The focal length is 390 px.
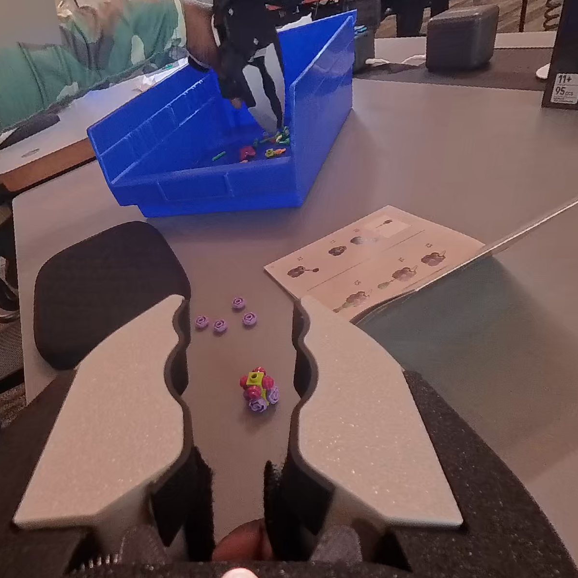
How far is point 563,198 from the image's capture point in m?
0.304

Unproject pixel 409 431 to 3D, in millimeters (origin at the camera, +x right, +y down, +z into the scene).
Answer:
(24, 29, 79)

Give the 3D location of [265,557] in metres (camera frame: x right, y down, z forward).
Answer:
(-0.010, 0.109, 0.148)

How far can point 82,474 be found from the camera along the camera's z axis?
6.3cm

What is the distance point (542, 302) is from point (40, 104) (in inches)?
19.62

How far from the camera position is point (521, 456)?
168mm

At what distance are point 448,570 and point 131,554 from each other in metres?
0.046

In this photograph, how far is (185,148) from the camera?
515 millimetres

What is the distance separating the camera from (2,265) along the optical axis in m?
1.028

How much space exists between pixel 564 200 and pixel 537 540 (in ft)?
0.986

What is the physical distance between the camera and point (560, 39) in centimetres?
39.2

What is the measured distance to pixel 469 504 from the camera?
6.6cm

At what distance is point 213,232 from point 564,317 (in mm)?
276

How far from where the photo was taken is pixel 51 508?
56 millimetres

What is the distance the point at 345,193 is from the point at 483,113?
0.187m

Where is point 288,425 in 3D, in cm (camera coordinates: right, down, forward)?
(-0.2, 7.1, 19.8)

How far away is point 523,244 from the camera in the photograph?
27.3 centimetres
